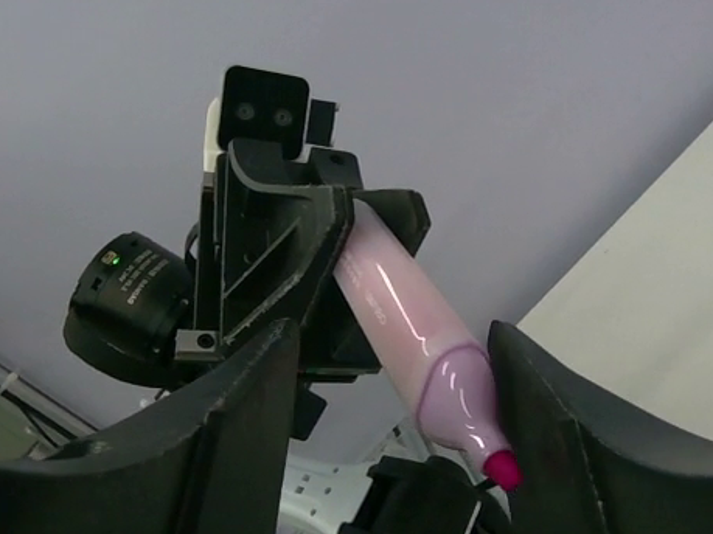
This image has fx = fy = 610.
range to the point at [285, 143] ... 11.6 in
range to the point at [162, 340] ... 11.4 in
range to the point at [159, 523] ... 2.6 in
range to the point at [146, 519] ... 2.5 in
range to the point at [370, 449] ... 30.6 in
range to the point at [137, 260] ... 11.9 in
